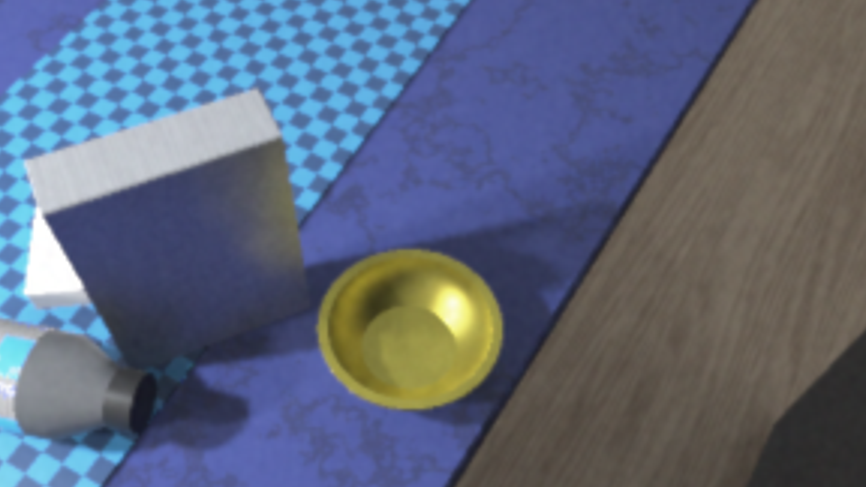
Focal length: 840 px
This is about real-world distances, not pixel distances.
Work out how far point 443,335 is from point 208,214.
around 146mm
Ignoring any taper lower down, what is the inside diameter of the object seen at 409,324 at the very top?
around 83mm
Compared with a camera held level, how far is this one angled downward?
around 54 degrees
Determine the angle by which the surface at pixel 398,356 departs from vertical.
around 90 degrees
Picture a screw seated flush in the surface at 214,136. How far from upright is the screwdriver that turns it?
around 1 degree
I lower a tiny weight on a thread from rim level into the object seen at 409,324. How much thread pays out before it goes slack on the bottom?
around 22mm
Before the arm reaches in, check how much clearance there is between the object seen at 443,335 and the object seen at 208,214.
around 12mm
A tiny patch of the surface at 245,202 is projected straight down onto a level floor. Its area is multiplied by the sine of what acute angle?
around 0 degrees
